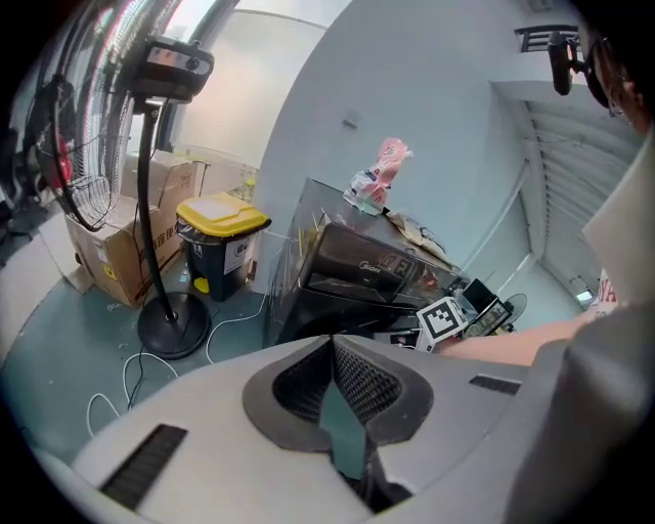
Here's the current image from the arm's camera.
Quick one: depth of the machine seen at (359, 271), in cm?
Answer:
roughly 27.8cm
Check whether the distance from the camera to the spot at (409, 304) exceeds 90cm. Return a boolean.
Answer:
false
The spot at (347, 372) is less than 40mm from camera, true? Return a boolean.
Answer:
false
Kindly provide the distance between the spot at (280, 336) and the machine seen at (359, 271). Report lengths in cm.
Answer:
roughly 25.9cm
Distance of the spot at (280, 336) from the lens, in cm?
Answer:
roughly 35.8cm
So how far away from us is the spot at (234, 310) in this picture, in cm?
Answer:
roughly 85.4cm
